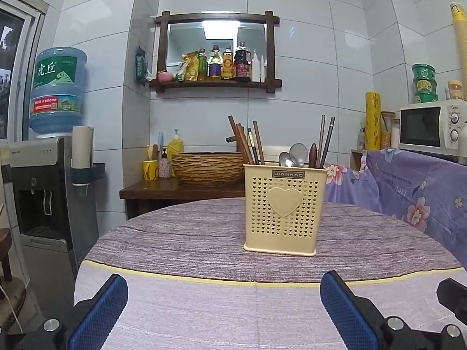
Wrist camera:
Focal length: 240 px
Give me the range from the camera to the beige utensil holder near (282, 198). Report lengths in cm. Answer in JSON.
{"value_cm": 38.6}
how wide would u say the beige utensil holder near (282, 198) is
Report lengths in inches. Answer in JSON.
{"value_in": 5.1}
